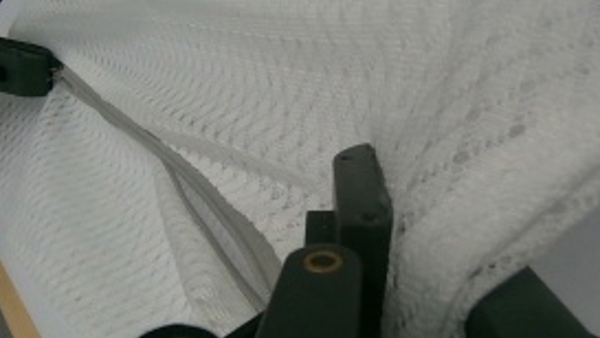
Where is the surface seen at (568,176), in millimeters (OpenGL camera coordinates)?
(49, -1, -84)

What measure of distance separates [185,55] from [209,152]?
0.059 meters

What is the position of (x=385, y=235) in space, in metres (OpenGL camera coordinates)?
(0.015, -0.011, -0.082)

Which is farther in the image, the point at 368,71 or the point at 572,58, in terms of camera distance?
the point at 368,71

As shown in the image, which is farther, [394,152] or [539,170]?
[394,152]

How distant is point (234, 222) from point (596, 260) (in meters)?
0.120

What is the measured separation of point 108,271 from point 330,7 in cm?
14.7

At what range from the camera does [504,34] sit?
13.8 cm

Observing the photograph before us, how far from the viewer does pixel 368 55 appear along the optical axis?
17.3 centimetres

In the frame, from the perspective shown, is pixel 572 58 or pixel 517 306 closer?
pixel 517 306

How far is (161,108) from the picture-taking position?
0.760 ft

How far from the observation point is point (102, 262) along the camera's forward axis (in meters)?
0.220

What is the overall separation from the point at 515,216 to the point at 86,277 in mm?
198

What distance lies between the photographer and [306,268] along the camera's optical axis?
7.3 centimetres

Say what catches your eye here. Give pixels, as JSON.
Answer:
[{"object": "grey band", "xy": [170, 154]}, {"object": "mesh cloth", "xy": [420, 36]}]

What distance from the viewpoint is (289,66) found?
193 millimetres

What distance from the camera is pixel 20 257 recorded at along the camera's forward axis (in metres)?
0.257

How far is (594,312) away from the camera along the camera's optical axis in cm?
11.4
